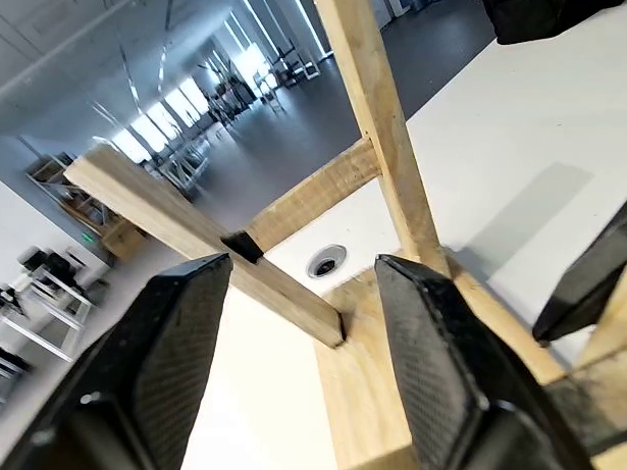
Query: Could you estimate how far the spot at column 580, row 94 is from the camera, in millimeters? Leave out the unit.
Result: 342
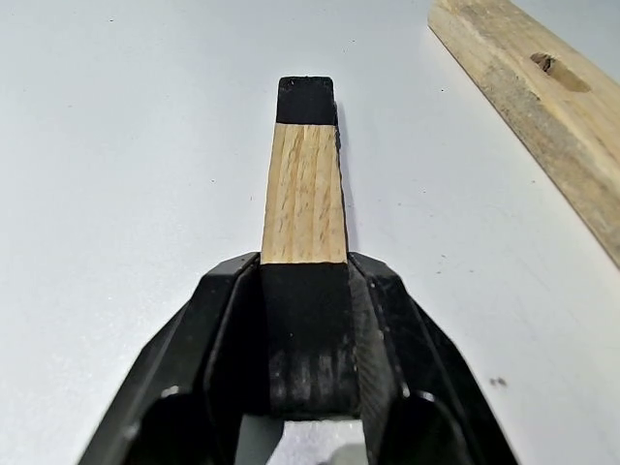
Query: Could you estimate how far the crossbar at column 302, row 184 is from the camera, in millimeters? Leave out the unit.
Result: 106
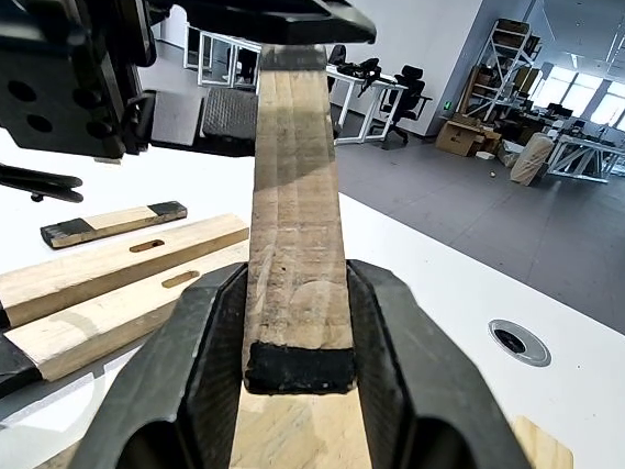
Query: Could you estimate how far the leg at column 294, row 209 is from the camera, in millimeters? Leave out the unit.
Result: 112
